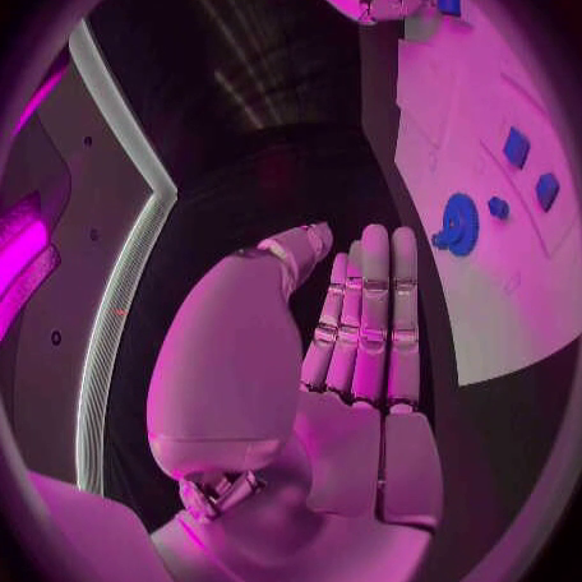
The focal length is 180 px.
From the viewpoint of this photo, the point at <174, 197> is 5.3 feet away.
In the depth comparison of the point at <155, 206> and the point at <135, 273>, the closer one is the point at <135, 273>.
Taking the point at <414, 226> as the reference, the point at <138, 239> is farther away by 3.1 feet.
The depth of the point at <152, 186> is 4.5 feet.
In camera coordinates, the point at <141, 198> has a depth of 4.2 feet.
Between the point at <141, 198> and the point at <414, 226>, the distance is 7.1 feet.
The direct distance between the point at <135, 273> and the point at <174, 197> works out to 2.9 feet.
